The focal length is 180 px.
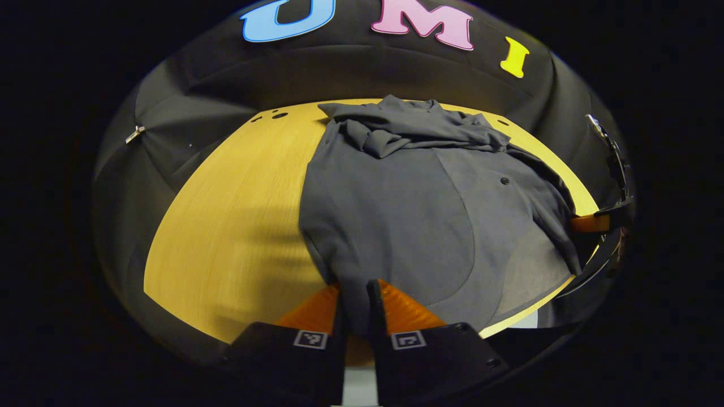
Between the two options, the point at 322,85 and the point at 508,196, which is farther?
the point at 322,85

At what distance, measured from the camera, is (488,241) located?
16.3 centimetres

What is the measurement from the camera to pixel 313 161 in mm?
259

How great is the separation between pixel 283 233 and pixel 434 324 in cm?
17.0

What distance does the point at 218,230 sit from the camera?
0.182 meters

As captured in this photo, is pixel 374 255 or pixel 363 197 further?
pixel 363 197

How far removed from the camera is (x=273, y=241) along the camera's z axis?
0.174 m

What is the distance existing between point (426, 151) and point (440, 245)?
0.620 feet

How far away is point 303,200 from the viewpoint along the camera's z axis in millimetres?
207

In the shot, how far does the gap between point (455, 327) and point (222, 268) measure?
0.723 ft

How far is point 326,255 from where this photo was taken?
16.1cm

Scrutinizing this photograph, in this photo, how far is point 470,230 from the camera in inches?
6.85

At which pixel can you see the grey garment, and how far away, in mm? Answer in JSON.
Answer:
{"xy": [407, 209], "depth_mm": 199}

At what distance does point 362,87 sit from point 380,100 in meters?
0.082

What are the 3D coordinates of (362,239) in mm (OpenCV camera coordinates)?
(1, 34, 173)

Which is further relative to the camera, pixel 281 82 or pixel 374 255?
pixel 281 82

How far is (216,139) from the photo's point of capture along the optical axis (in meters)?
0.493

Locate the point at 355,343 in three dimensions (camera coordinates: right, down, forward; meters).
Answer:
(-0.005, 0.119, 0.104)

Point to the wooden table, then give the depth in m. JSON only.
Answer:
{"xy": [226, 214], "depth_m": 0.200}
